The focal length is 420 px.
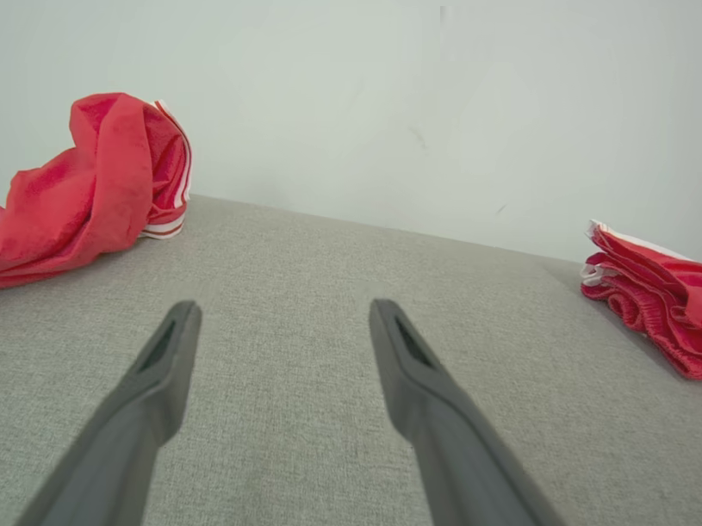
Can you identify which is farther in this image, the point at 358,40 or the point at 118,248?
the point at 358,40

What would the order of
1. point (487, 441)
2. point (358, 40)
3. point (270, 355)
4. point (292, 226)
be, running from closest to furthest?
point (487, 441) < point (270, 355) < point (292, 226) < point (358, 40)

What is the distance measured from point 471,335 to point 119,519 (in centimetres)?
29.0

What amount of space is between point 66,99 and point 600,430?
705mm

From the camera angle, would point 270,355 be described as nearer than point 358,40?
Yes

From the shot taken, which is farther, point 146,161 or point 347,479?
point 146,161

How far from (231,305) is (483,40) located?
0.498 meters

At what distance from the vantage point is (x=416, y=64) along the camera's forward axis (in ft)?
1.899

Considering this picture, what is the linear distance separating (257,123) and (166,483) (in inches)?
20.20

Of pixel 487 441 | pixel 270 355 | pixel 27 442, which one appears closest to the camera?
pixel 487 441

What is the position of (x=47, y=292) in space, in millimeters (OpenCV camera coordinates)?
(-205, 21, 257)

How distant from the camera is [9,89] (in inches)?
21.02

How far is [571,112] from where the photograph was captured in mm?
635

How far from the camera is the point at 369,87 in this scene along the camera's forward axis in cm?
58.7

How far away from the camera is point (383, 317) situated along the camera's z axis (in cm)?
9.8

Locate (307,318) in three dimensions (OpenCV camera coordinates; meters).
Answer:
(-0.030, 0.038, 0.292)

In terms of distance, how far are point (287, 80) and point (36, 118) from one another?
0.384 m

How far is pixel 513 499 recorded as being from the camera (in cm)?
6.1

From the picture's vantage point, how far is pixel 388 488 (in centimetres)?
20.8

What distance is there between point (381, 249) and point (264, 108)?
304 millimetres

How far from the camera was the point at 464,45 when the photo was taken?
57.5cm

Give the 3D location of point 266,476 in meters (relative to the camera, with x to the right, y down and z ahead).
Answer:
(-0.039, 0.099, 0.195)

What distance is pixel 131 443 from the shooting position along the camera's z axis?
0.062 meters
